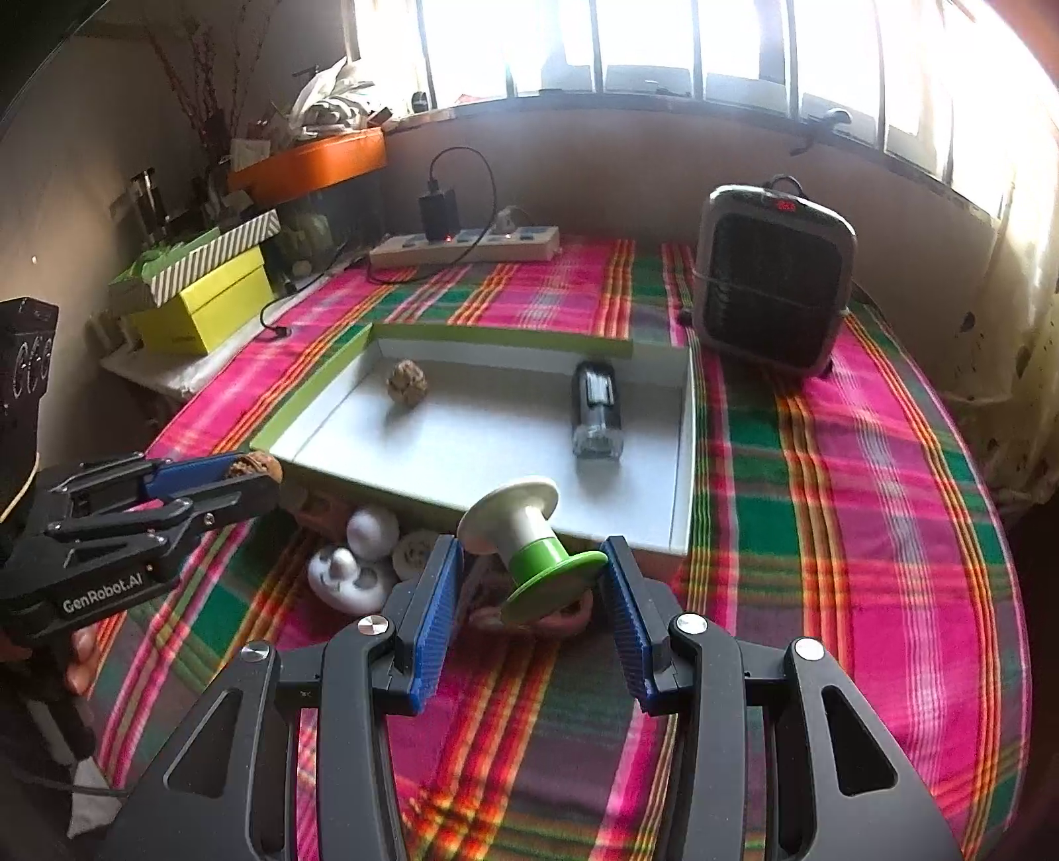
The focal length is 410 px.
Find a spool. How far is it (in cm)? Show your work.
Pixel: (505, 524)
Opposite edges: (499, 487), (564, 606)
Apparent size = √((564 − 499)² + (606 − 487)²) = 136 px
Actual size ≈ 3.8 cm
Distance from the camera = focal length × actual size ÷ apparent size = 410 × 3.8 ÷ 136 = 11.5 cm
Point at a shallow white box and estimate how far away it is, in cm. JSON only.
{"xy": [490, 422], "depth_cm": 25.1}
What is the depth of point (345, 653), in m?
0.07
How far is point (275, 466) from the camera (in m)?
0.16
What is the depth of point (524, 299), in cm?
37.6
